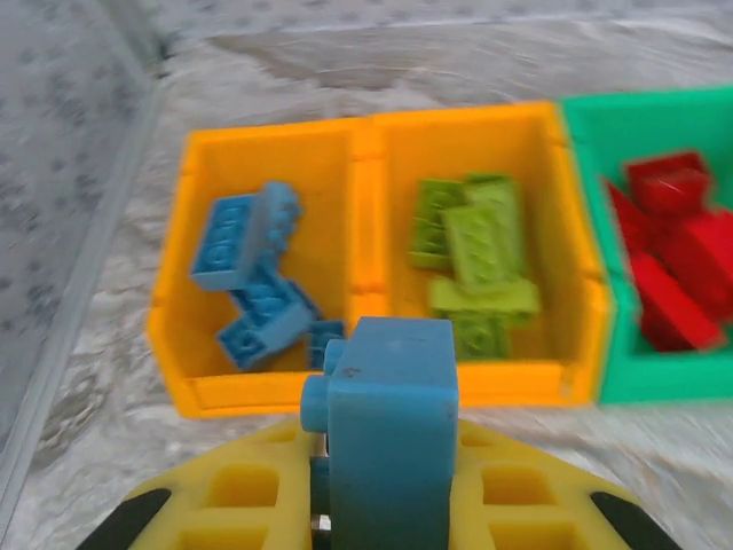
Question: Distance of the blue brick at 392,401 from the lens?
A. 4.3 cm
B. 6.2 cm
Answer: B.

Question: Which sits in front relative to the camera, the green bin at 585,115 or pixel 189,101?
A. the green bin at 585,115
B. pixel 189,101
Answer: A.

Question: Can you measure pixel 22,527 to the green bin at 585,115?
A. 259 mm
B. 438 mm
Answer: B.

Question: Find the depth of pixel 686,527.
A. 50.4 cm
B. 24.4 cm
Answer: B.

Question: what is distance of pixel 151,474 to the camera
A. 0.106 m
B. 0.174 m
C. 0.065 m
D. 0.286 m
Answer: D.

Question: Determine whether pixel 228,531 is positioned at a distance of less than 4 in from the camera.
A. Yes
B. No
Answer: A.

